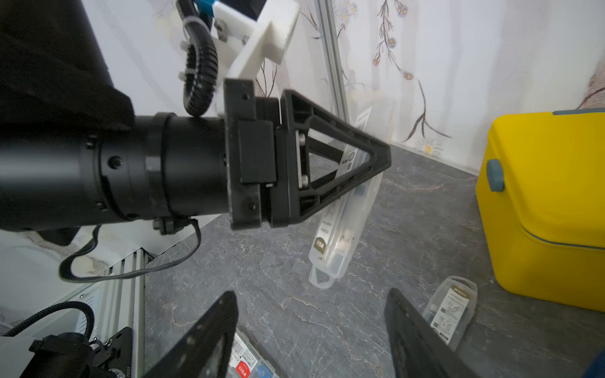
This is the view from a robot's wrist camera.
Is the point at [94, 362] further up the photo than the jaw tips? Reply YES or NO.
NO.
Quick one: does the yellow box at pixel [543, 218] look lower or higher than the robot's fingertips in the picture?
Higher.
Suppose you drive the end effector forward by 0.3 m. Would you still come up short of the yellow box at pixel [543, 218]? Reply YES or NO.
NO.
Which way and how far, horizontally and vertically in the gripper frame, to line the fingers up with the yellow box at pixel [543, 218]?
Right by 0.246 m, down by 0.042 m.
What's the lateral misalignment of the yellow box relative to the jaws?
Right by 0.246 m.
